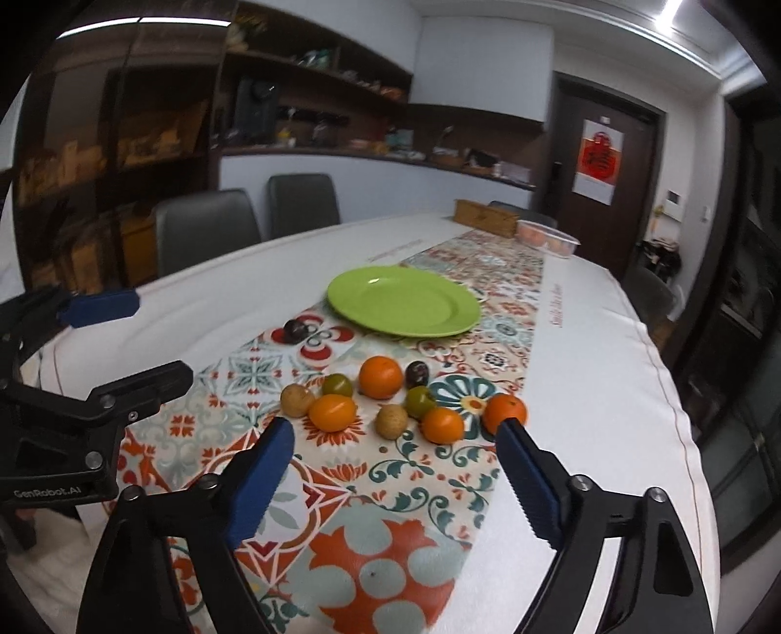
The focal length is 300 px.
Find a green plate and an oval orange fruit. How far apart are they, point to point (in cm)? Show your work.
Green plate: at (394, 300), depth ≈ 43.9 cm
Oval orange fruit: at (380, 377), depth ≈ 25.8 cm
Gap in the image plane ≈ 8.8 cm
Depth gap = 43.9 - 25.8 = 18.1 cm
Total distance = sqrt(gap in the image plane^2 + depth gap^2) = sqrt(8.8^2 + 18.1^2) = 20.1 cm
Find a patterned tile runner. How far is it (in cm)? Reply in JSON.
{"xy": [361, 542], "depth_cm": 15.7}
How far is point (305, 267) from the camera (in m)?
0.525
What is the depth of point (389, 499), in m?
0.188
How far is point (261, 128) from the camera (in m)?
1.187
